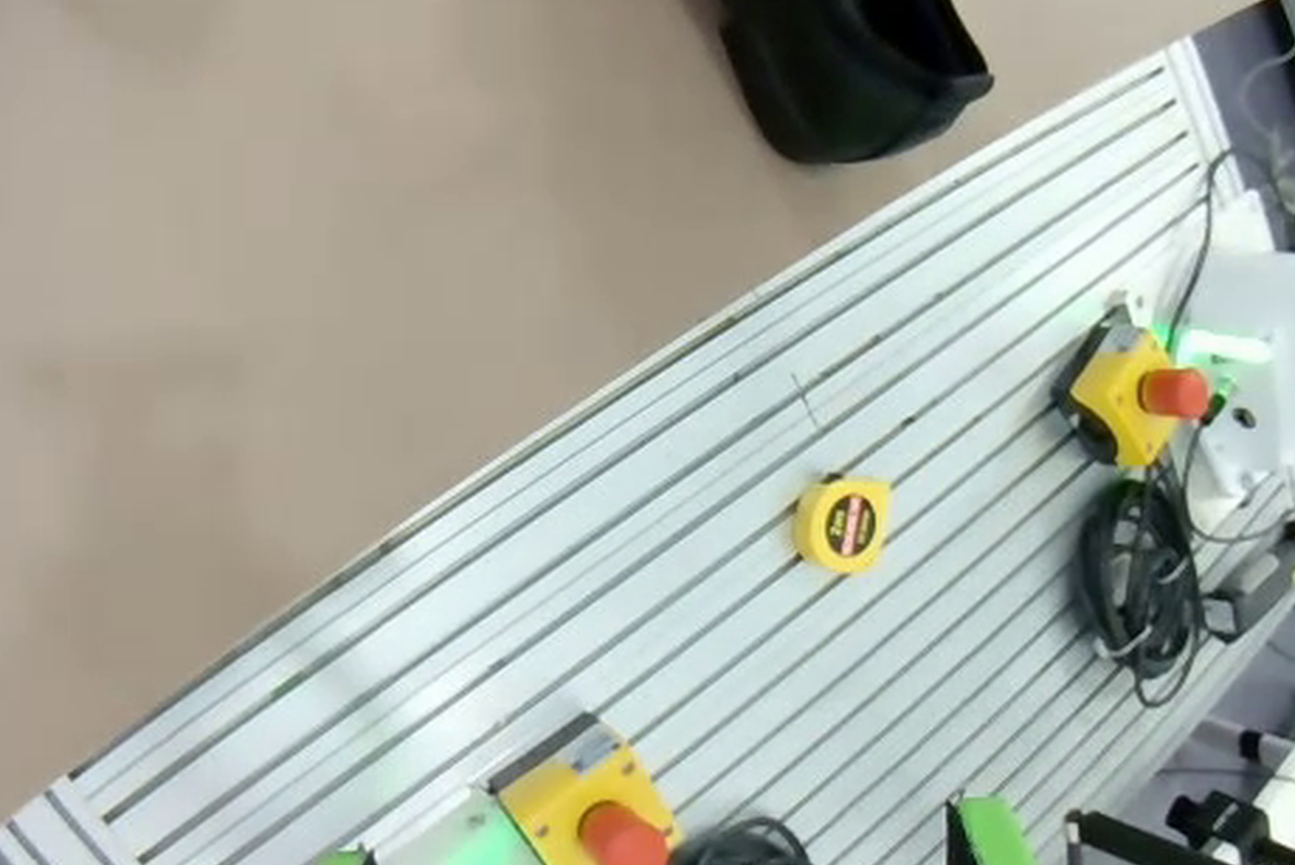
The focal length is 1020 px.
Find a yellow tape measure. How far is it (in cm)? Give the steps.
Location: (843, 519)
Opposite edges: (841, 477), (841, 573)
Span in pixels = 573 - 477 = 96 px
Real span ≈ 5.9 cm
Depth = focal length · real span / span in pixels = 1020 · 5.9 / 96 = 62.7 cm
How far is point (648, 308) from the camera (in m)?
0.412
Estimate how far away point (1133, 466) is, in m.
0.695
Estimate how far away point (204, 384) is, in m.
0.339
